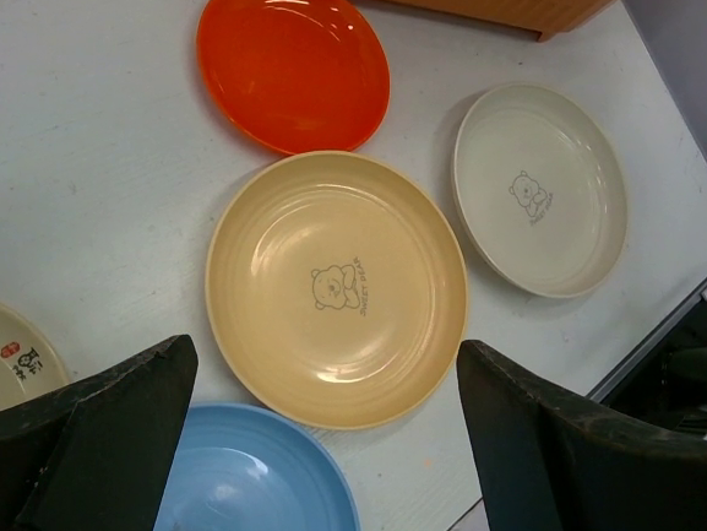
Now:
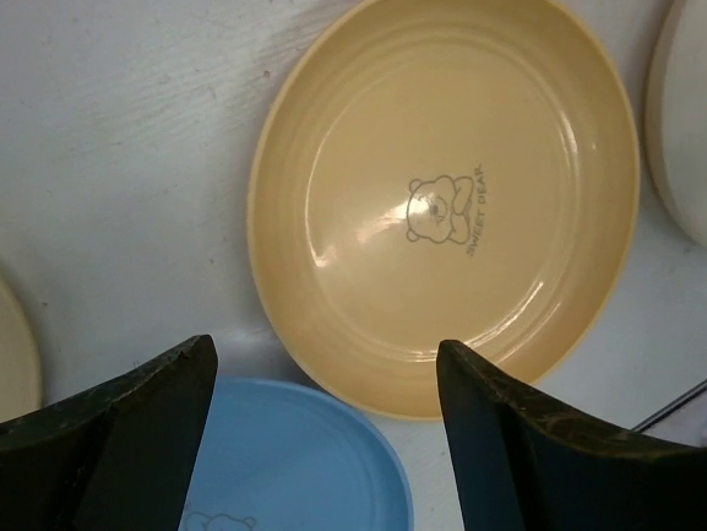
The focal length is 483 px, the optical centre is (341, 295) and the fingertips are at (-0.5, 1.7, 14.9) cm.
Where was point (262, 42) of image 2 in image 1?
[207, 203]
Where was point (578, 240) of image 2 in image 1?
[436, 299]
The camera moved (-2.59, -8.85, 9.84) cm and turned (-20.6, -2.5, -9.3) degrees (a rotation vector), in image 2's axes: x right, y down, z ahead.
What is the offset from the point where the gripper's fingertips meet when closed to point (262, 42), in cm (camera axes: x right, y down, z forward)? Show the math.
Match in image 1: (207, 203)
Lens distortion: small
Corrected for the turn = (207, 203) rotated by (20.6, 2.5, 9.3) degrees = (245, -20)
Shift in y = -20 - 42 = -62 px
Pixels from centre = -20 - 295 = -315 px
Depth = (focal length * move down - pixels from centre * move ahead) / shift = (483 * (-8.85) - (-315) * 9.84) / (-62) = (-4274.55 - (-3099.6)) / (-62) = -1174.95 / (-62) = 19.0 cm
Right of the camera = (x - centre x) * depth / focal length = (262 - 341) * 19.0 / 483 = -3.1 cm
Down from the camera = (y - centre y) * depth / focal length = (42 - 295) * 19.0 / 483 = -10.0 cm
From the fingertips = (right, down, depth) - fingertips = (-3.1, -10.0, 19.0) - (-0.5, 1.7, 14.9) = (-2.6, -11.7, 4.1) cm
Would closing now pinch that exact spot? no
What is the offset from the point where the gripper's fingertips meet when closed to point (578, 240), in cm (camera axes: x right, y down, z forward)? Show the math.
Match in image 1: (436, 299)
Lens distortion: small
Corrected for the turn = (436, 299) rotated by (20.6, 2.5, 9.3) degrees = (477, 137)
Shift in y = 137 - 240 = -103 px
Pixels from centre = 137 - 295 = -158 px
Depth = (focal length * move down - pixels from centre * move ahead) / shift = (483 * (-8.85) - (-158) * 9.84) / (-103) = (-4274.55 - (-1554.72)) / (-103) = -2719.83 / (-103) = 26.4 cm
Right of the camera = (x - centre x) * depth / focal length = (578 - 341) * 26.4 / 483 = 13.0 cm
Down from the camera = (y - centre y) * depth / focal length = (240 - 295) * 26.4 / 483 = -3.0 cm
From the fingertips = (right, down, depth) - fingertips = (13.0, -3.0, 26.4) - (-0.5, 1.7, 14.9) = (13.5, -4.7, 11.5) cm
Would closing now pinch that exact spot? no
